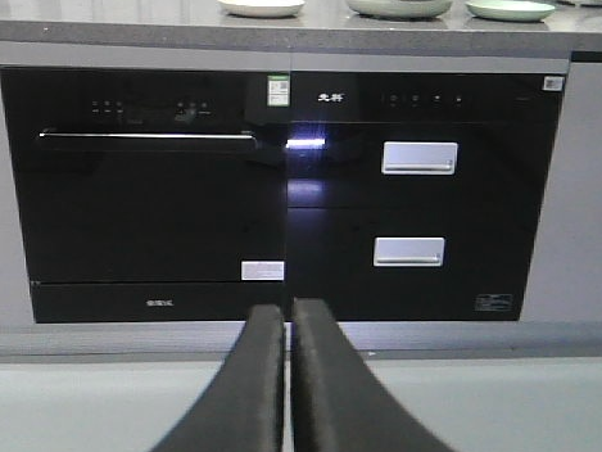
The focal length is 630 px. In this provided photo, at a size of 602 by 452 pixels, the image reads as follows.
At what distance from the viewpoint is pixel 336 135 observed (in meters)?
1.378

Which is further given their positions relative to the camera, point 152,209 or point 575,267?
point 575,267

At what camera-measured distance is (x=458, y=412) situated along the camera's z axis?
1.481 metres

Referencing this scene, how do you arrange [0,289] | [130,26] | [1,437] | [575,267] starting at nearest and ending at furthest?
[130,26], [1,437], [0,289], [575,267]

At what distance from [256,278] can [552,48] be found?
822 mm

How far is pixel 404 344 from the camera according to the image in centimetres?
165.3

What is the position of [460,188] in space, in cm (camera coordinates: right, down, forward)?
(36.3, -8.7, 146.2)

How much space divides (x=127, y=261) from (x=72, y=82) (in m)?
0.423

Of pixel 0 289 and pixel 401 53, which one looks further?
pixel 0 289

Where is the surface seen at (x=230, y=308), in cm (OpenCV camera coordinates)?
(-17.0, 20.0, 154.7)

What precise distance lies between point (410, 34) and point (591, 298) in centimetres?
82.9

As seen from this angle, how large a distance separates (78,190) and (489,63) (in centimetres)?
91.9

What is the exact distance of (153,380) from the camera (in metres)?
1.522

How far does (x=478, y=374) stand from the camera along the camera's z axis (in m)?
1.612

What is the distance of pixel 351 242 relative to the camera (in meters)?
1.500

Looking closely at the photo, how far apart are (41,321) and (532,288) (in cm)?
118.4

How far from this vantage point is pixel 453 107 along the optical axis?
1.374m

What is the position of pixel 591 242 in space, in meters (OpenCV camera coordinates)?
(0.689, 0.036, 1.551)

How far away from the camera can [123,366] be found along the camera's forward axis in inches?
61.44

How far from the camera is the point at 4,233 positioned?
140.5cm

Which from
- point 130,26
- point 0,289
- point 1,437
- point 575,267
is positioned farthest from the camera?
point 575,267

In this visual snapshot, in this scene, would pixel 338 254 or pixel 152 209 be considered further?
pixel 338 254

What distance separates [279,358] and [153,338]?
153.9 cm
